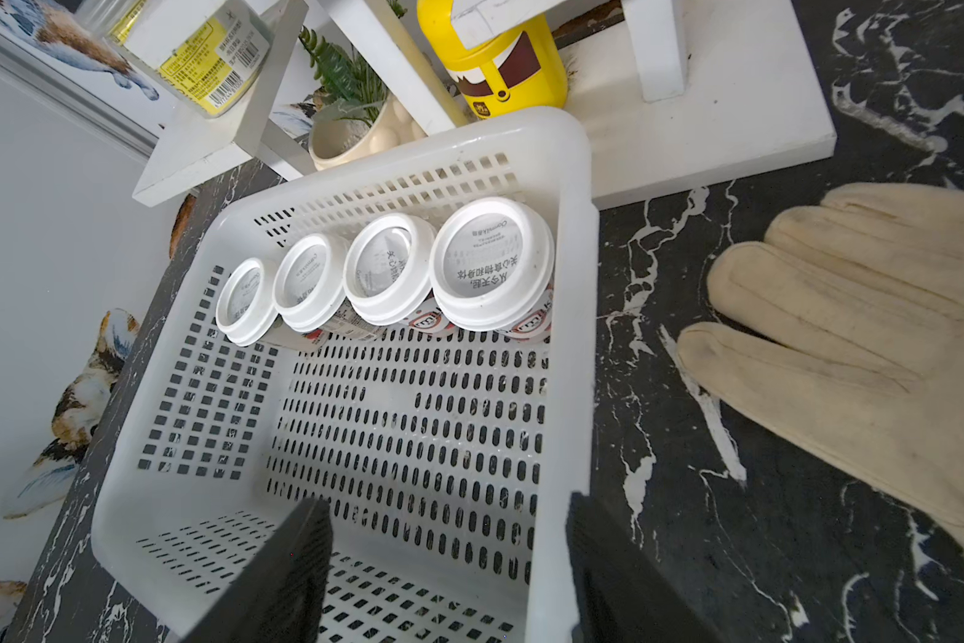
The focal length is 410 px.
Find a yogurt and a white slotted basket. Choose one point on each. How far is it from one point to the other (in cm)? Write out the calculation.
Yogurt: pixel (493, 244), depth: about 23.4 cm
White slotted basket: pixel (436, 434), depth: about 28.9 cm
Offset in the image plane: about 12.4 cm
Depth offset = 28.9 - 23.4 = 5.5 cm
Distance = sqrt(offset in the image plane^2 + depth offset^2) = sqrt(12.4^2 + 5.5^2) = 13.6 cm
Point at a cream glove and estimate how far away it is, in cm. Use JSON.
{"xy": [899, 285], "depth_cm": 18.7}
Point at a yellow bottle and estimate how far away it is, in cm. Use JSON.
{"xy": [510, 75], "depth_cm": 28.0}
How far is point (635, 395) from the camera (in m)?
0.237
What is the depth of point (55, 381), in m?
0.623
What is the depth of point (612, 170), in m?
0.282
